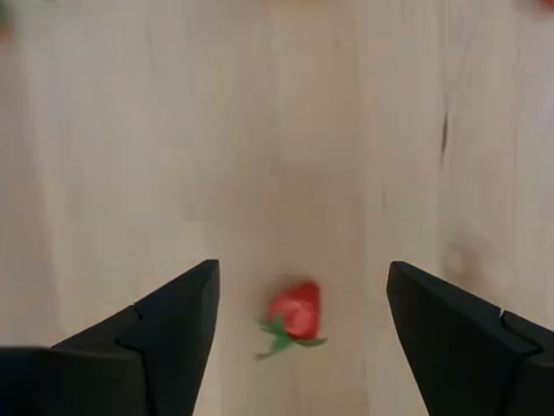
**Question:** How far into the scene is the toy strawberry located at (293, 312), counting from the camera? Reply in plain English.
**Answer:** It's 196mm away.

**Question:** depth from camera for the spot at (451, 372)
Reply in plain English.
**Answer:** It's roughly 75mm from the lens.

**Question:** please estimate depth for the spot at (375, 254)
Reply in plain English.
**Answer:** About 215mm from the camera.

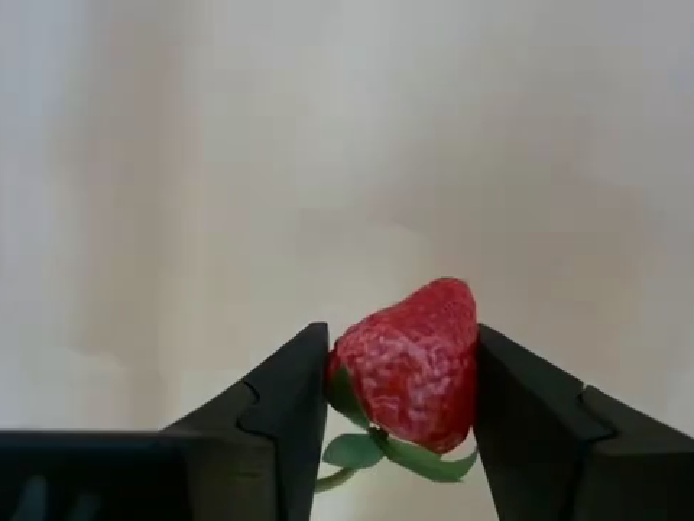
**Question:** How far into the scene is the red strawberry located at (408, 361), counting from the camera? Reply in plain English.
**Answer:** It's 85mm away.

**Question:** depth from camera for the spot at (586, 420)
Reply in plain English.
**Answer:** It's roughly 63mm from the lens.

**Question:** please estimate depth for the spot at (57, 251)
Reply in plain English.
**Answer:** About 189mm from the camera.

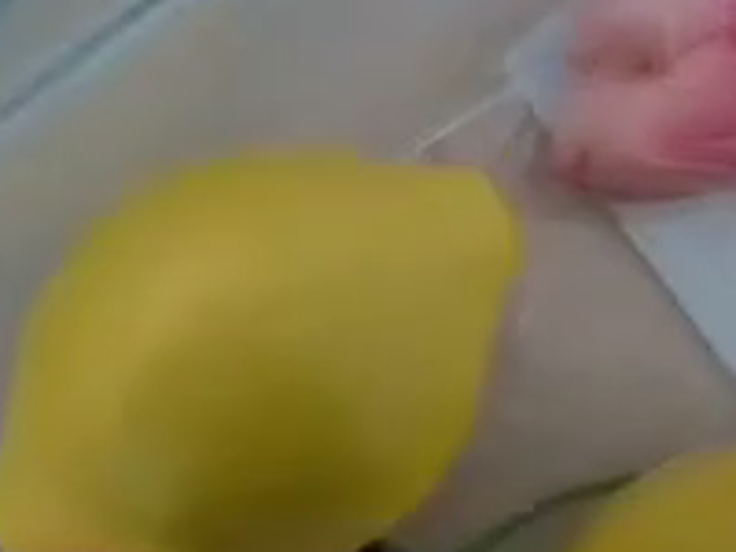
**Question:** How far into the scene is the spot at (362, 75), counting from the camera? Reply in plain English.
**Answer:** It's 145mm away.

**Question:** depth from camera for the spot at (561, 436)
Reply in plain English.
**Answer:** It's roughly 144mm from the lens.

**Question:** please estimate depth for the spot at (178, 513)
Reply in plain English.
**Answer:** About 105mm from the camera.

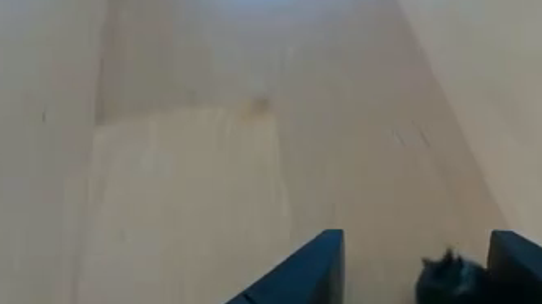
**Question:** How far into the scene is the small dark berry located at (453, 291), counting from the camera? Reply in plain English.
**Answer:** It's 99mm away.

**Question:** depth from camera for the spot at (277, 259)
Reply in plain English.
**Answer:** It's roughly 120mm from the lens.

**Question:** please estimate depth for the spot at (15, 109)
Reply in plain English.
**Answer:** About 165mm from the camera.

